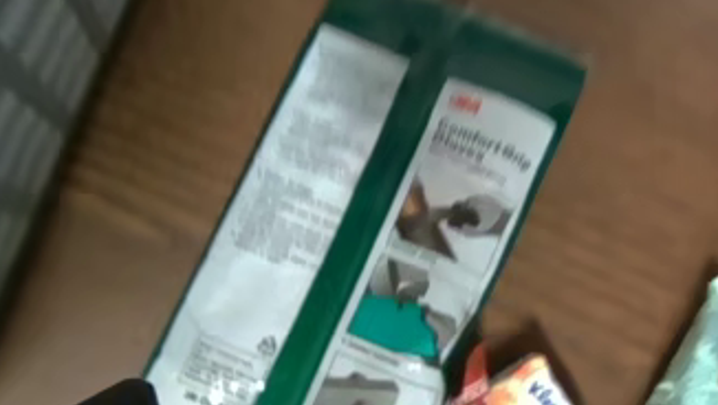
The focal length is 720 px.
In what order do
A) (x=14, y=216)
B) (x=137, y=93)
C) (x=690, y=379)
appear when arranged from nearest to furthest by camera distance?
(x=14, y=216) < (x=690, y=379) < (x=137, y=93)

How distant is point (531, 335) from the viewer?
0.363m

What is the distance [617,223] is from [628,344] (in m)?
0.065

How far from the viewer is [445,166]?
1.132 ft

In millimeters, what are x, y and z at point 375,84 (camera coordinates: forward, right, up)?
(361, 9, 59)

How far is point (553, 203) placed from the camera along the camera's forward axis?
1.221 feet

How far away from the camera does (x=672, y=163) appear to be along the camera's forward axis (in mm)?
379

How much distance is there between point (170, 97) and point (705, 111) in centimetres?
29.0

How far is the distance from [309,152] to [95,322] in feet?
0.404

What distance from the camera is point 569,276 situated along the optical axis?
1.206ft

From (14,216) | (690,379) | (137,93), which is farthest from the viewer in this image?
(137,93)

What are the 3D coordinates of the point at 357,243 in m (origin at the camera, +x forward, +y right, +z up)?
(0.344, 0.001, -0.019)

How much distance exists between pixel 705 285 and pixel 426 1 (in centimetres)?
21.8

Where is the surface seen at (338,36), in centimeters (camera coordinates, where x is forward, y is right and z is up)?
(37.1, -0.9, 8.5)

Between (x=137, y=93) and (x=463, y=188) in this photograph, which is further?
(x=137, y=93)

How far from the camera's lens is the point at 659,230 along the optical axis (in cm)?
37.4

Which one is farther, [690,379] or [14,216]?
[690,379]

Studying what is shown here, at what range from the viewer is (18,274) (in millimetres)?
355

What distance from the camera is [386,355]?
324 mm

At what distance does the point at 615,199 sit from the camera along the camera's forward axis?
0.374m

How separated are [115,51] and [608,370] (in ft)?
0.971

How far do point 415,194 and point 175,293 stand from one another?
0.398 ft
